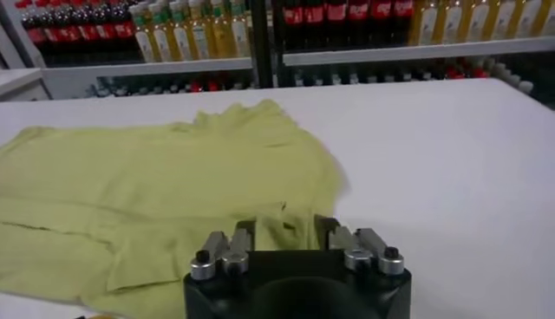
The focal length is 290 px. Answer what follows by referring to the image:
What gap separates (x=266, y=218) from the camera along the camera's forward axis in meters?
0.271

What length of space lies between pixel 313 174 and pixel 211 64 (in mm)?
838

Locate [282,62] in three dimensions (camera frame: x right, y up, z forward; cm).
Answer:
(0.5, 34.6, 99.3)

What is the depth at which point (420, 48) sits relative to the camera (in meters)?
0.938

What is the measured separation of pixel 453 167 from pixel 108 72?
1.204 metres

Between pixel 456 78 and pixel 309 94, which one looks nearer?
pixel 309 94

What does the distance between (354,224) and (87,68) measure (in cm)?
122.0

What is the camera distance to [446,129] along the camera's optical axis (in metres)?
0.400

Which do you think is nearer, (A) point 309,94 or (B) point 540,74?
(A) point 309,94

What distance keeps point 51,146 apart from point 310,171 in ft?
1.355

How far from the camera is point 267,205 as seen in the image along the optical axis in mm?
301

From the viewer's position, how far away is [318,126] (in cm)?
43.6

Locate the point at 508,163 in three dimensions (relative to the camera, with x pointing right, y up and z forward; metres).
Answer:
(0.265, 0.000, 0.331)

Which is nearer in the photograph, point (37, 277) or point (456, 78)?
point (37, 277)

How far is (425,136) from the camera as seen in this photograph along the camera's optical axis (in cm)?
39.0

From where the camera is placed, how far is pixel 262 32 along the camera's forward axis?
0.884 m

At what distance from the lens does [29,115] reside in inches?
22.23
